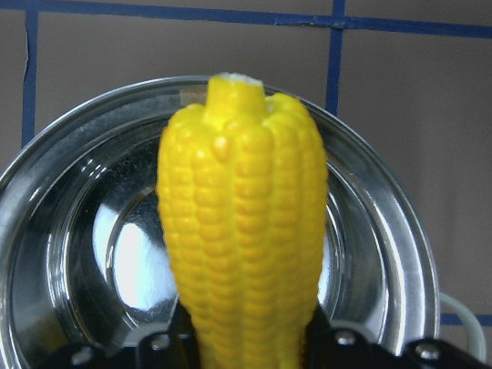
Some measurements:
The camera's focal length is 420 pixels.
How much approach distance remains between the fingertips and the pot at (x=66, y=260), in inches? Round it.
5 in

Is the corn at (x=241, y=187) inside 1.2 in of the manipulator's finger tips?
nope

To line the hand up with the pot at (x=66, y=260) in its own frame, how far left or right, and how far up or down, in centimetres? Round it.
left: 11 cm and down: 3 cm

